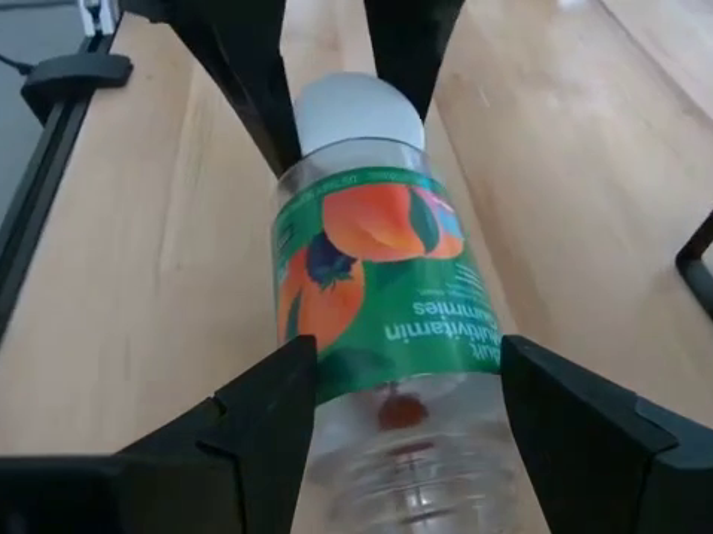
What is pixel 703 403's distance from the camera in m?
0.158

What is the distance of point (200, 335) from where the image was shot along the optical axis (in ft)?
0.607

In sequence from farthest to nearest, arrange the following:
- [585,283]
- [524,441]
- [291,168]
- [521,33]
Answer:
[521,33]
[585,283]
[291,168]
[524,441]

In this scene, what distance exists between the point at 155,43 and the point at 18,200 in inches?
5.66

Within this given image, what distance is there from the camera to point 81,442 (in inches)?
6.40

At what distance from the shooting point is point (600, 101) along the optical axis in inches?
10.13

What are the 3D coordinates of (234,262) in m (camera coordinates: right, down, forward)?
(-0.052, -0.002, 0.206)

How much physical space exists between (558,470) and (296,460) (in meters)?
0.045

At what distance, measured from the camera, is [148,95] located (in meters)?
0.283

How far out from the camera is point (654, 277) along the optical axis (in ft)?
0.620

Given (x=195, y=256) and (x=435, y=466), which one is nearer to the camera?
(x=435, y=466)

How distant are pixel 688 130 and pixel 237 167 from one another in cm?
22.9

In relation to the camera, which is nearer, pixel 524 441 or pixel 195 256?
pixel 524 441

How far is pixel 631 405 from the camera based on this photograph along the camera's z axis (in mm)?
70

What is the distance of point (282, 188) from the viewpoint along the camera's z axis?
150mm

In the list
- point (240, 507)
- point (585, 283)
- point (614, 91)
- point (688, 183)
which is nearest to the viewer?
point (240, 507)

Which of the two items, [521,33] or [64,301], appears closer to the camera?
[64,301]

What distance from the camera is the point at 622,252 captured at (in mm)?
197

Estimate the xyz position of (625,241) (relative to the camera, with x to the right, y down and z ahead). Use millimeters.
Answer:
(114, -11, 200)

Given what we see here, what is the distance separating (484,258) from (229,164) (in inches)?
5.24

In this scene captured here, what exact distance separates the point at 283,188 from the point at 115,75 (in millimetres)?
200

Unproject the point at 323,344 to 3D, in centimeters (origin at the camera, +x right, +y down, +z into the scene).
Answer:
(-0.7, 1.7, 10.6)
